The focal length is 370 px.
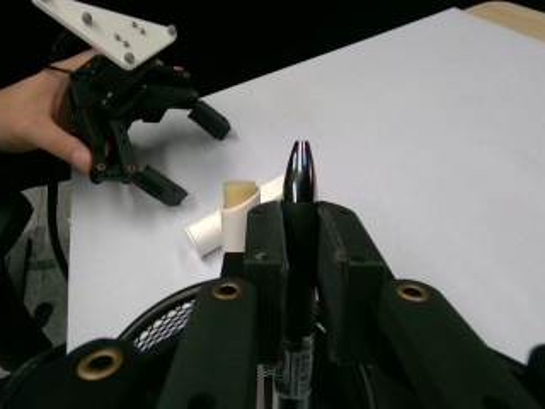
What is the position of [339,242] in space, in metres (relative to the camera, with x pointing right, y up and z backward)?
(0.015, -0.008, -0.081)

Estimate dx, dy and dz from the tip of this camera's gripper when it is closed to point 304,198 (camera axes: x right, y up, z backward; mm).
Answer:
(3, 8, 6)

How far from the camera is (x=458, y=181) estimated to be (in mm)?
278

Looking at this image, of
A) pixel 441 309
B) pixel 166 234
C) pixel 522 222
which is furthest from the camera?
pixel 166 234

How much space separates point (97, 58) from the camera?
293mm

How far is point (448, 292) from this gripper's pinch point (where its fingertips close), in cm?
15.3

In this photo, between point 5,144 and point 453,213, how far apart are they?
34.9 centimetres

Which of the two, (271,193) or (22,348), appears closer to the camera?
(271,193)

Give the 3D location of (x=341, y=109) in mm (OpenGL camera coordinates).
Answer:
(67, 93, -365)

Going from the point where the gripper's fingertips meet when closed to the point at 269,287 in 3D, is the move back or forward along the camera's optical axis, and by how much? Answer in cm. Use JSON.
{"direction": "back", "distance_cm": 3.8}

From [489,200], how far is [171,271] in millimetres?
230

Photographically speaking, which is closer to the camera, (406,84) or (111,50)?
(111,50)

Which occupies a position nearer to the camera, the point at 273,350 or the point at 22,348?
the point at 273,350

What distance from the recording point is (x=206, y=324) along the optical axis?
6.1cm

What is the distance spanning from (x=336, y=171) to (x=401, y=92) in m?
0.129

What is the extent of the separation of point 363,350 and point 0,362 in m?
0.506

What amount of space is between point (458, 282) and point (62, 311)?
1.141 metres

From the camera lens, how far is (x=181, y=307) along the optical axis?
4.73 inches

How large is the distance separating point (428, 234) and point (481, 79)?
206 millimetres

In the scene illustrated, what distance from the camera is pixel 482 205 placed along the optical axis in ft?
0.853

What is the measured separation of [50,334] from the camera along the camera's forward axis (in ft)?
3.309

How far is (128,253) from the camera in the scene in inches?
11.11

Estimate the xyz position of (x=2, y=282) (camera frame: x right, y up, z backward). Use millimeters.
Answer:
(-280, -80, -373)

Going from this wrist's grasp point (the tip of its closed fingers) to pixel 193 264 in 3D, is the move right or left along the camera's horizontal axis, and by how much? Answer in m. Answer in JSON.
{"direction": "left", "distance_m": 0.063}

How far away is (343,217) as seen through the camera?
0.093 meters

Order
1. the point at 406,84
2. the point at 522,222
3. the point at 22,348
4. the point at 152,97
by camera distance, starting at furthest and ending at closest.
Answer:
1. the point at 22,348
2. the point at 406,84
3. the point at 152,97
4. the point at 522,222

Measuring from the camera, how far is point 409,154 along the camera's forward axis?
306mm
